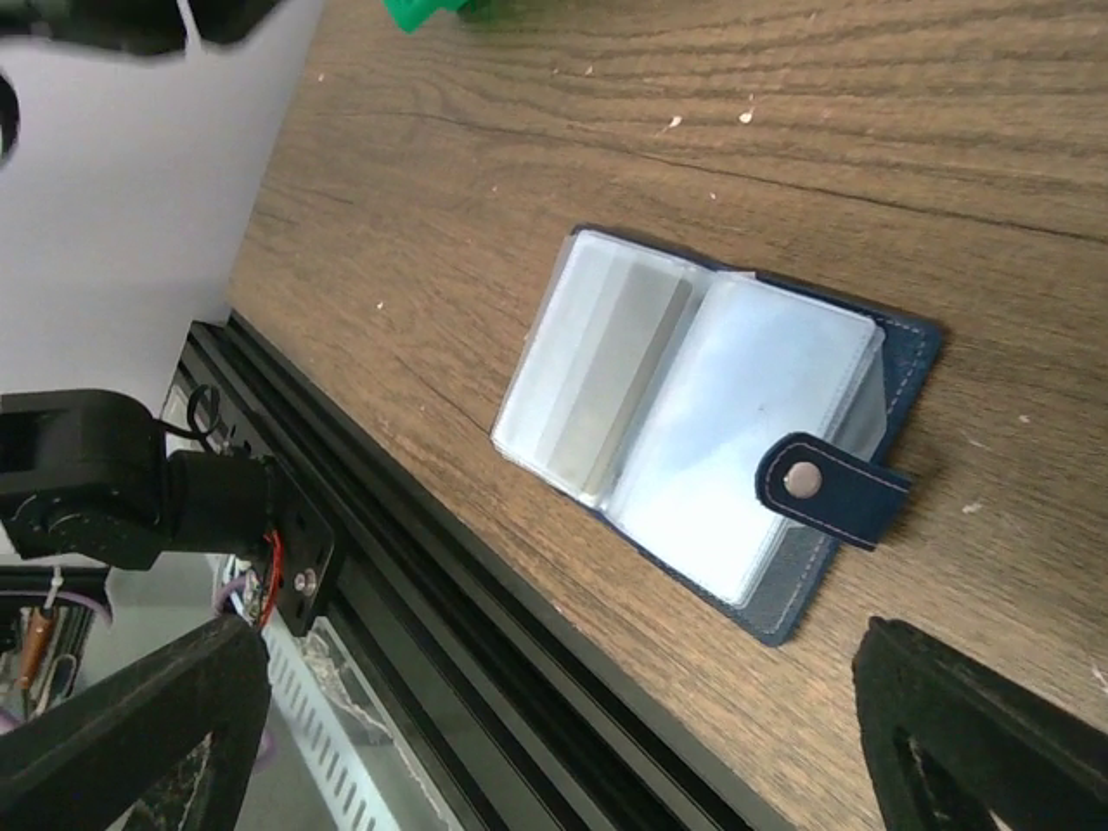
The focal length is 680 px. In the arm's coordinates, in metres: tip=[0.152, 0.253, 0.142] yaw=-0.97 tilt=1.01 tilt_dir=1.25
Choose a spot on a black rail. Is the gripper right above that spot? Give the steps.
Black rail: pixel (433, 606)
Going straight down, the gripper lands at: (885, 643)
Offset right in the image ≈ -0.205 m
Offset up in the image ≈ 0.013 m
Image right, in the arm's axes = (cos(yaw), sin(yaw)) = (cos(-0.97), sin(-0.97)) = (0.565, -0.825)
Image up, in the arm's axes = (-sin(yaw), cos(yaw)) = (0.825, 0.565)
Move = offset right · image right + offset up · image up = -0.205 · (0.565, -0.825) + 0.013 · (0.825, 0.565) = (-0.105, 0.176) m
Target = tip + move = (0.152, 0.253) + (-0.105, 0.176) = (0.047, 0.429) m
Distance to move = √((-0.105)² + 0.176²) = 0.205 m
Lined up (within 0.02 m)? 0.205 ≥ 0.02, so no
